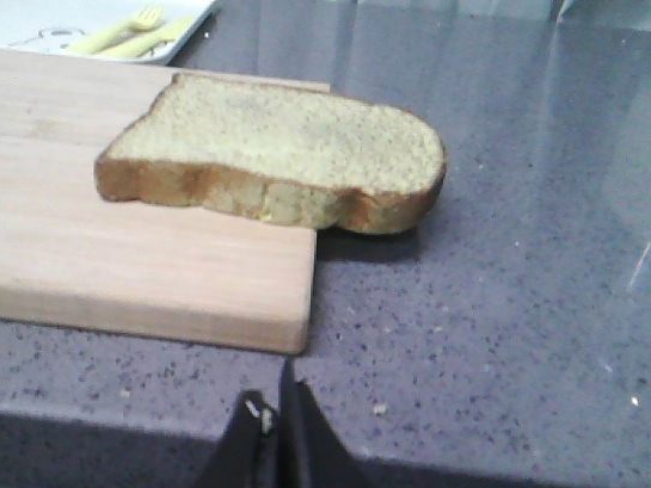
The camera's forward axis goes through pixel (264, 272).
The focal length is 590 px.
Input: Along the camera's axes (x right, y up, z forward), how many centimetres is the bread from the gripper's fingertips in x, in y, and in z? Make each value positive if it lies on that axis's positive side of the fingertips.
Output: (0.2, 8.3, 14.0)
